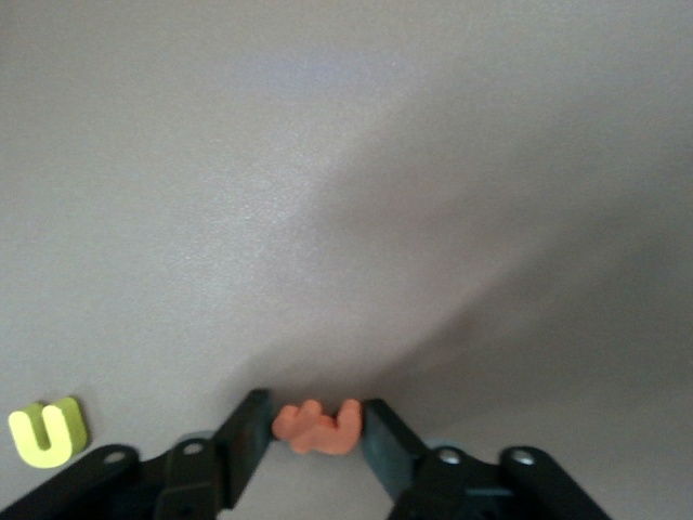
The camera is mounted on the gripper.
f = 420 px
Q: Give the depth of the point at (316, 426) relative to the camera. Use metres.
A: Approx. 0.144 m.
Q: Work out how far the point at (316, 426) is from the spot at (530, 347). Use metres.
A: Approx. 0.077 m.
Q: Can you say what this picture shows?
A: It shows your black gripper holding a small bumpy orange piece above a plain greyish surface, with a yellow U-shaped piece off to the left.
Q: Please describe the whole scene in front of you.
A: A plain, pale greyish surface fills most of the view, with a soft shadow spreading across the right side. At the bottom, your two black gripper fingers hold a small orange piece. A yellow U-shaped piece lies on the surface at the left.
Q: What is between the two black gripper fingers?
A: A small orange piece with a bumpy outline is between the gripper fingers.
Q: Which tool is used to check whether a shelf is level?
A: A spirit level
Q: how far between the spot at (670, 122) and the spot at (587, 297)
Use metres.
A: Approx. 0.058 m.
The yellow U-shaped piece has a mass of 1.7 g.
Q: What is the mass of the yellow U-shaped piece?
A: The yellow U-shaped piece has a mass of 1.7 g.
